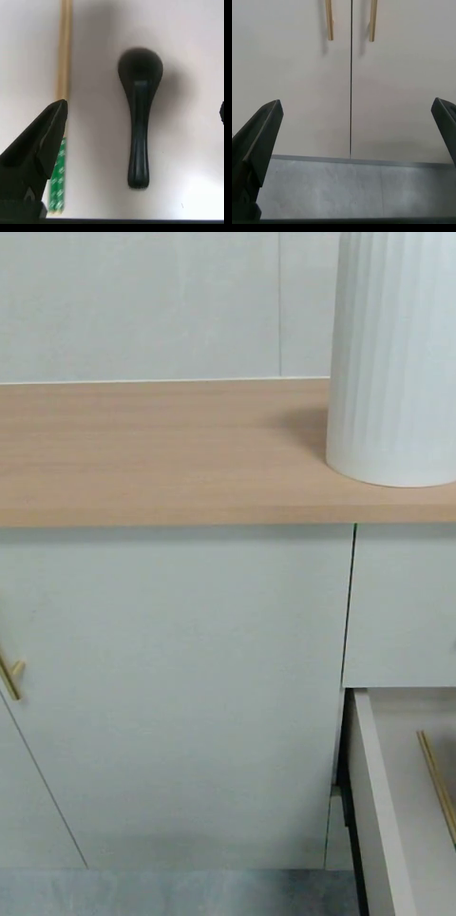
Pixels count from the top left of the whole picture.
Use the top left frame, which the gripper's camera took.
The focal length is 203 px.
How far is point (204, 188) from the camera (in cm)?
19.9
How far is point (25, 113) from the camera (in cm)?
20.9
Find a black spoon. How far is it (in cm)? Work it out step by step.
Pixel: (140, 124)
Edges: (140, 48), (140, 188)
Size in the image = 188 − 48 = 140 px
Actual size ≈ 13.9 cm
Depth = focal length × actual size / size in the image = 203 × 13.9 / 140 = 20.2 cm
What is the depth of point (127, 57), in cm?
20.1
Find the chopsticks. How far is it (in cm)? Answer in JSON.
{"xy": [63, 68], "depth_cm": 21.1}
